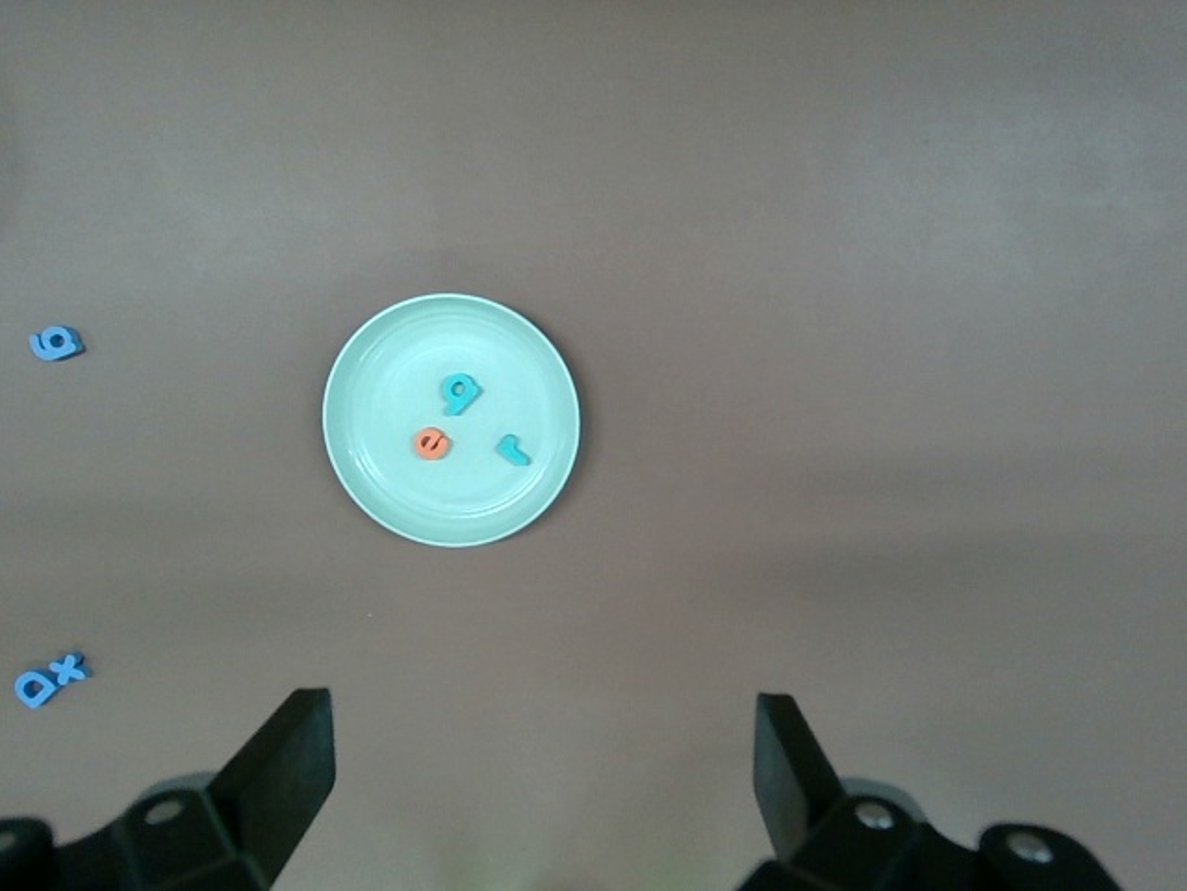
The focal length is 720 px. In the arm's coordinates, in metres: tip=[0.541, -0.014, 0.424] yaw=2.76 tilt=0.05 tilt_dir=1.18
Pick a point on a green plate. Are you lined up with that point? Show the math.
Green plate: pixel (449, 420)
Where the gripper would land: (579, 442)
Gap right in the image ≈ -0.105 m
Gap up in the image ≈ 0.016 m
Image right, in the arm's axes = (cos(yaw), sin(yaw)) = (cos(2.76), sin(2.76)) = (-0.928, 0.372)
Image up, in the arm's axes = (-sin(yaw), cos(yaw)) = (-0.372, -0.928)
Move = gap right * image right + gap up * image up = -0.105 * (-0.928, 0.372) + 0.016 * (-0.372, -0.928) = (0.091, -0.054) m
New position = tip + move = (0.541, -0.014) + (0.091, -0.054) = (0.632, -0.068) m
Distance to move = sqrt(0.091^2 + (-0.054)^2) = 0.106 m
Lined up (within 0.02 m)? 0.106 >= 0.02, so no
